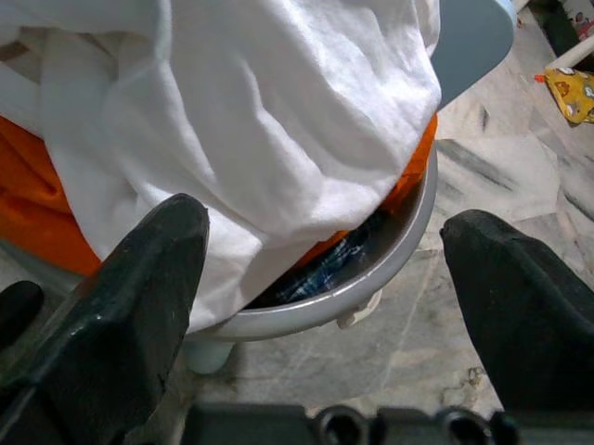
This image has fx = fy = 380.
- Work out how far the grey basin @ x=391, y=260 is from the camera's viewpoint.
- 27.1 centimeters
- Find which of the spot at pixel x=373, y=261 and the spot at pixel x=44, y=20 lies farther from the camera.
- The spot at pixel x=373, y=261
- How far is the spot at pixel x=403, y=256 from where the picture was taken?
- 27.8 centimeters
- I'm trying to tell which is farther from the camera, the spot at pixel x=430, y=272 or the spot at pixel x=123, y=359.
- The spot at pixel x=430, y=272
- camera distance: the spot at pixel x=539, y=383 less than the spot at pixel x=415, y=18? Return a boolean.
- True
